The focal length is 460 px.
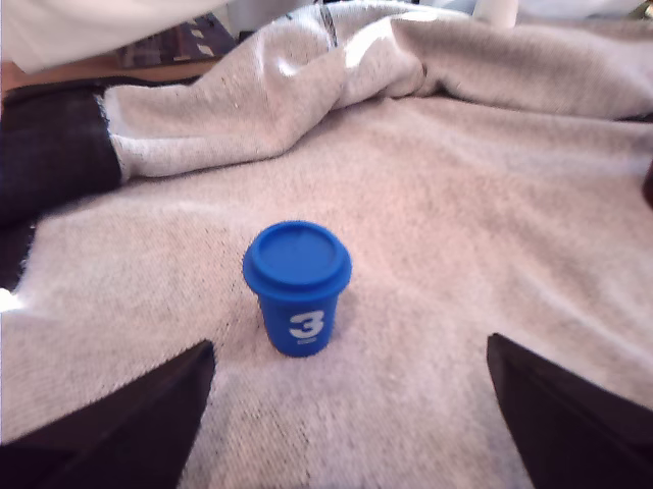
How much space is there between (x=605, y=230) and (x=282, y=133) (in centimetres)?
18.1

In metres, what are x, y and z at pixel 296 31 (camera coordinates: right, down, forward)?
(-0.022, -0.142, 0.310)

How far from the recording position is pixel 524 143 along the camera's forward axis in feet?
0.96

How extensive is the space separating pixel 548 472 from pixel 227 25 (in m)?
0.39

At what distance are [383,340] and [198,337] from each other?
0.07 m

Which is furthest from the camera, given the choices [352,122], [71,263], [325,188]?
[352,122]

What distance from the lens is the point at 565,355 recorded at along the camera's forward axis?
0.543 feet

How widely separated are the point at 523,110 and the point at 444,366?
23.1cm

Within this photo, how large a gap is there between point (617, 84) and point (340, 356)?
282 mm

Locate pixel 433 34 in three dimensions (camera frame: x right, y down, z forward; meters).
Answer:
(0.073, -0.149, 0.330)

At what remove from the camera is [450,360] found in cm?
16.3

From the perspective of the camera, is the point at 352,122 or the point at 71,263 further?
the point at 352,122

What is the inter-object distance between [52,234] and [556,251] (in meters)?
0.23

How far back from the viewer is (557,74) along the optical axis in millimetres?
317

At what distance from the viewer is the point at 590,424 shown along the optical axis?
85 mm

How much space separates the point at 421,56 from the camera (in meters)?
0.33

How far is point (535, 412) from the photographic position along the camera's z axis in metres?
0.10

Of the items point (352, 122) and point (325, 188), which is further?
point (352, 122)

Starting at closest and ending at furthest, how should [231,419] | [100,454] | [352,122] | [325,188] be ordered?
[100,454] → [231,419] → [325,188] → [352,122]

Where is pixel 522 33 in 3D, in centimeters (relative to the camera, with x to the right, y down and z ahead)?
(13.4, -14.6, 32.1)

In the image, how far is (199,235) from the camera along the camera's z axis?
21.2 centimetres

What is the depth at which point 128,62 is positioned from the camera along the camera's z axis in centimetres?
36.4

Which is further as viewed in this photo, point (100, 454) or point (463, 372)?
point (463, 372)
